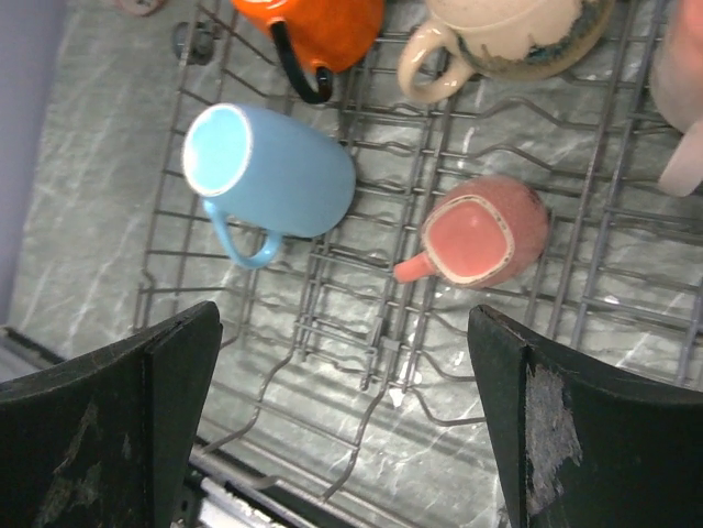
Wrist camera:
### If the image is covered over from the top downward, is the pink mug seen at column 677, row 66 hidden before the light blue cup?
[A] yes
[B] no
A

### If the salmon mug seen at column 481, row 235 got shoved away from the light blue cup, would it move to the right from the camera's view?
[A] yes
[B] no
A

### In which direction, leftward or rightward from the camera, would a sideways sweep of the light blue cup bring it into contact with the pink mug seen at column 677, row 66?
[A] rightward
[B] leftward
A

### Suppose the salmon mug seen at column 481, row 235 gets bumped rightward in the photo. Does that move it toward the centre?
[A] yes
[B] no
B

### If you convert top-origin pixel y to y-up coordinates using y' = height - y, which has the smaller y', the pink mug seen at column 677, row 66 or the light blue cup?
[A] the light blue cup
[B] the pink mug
A

